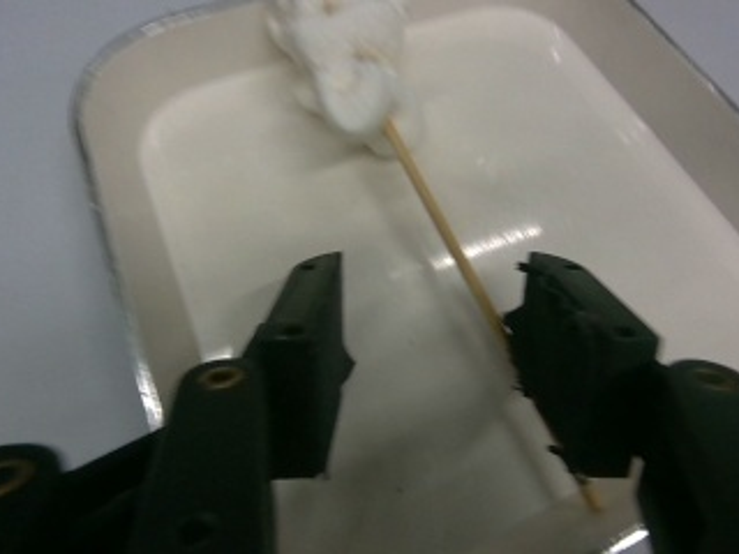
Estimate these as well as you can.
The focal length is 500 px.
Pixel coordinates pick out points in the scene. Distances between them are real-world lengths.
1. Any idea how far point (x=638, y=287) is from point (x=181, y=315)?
10.8cm
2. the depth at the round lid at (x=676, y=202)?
not in frame
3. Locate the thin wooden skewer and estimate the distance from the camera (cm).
(x=442, y=218), 12.1cm
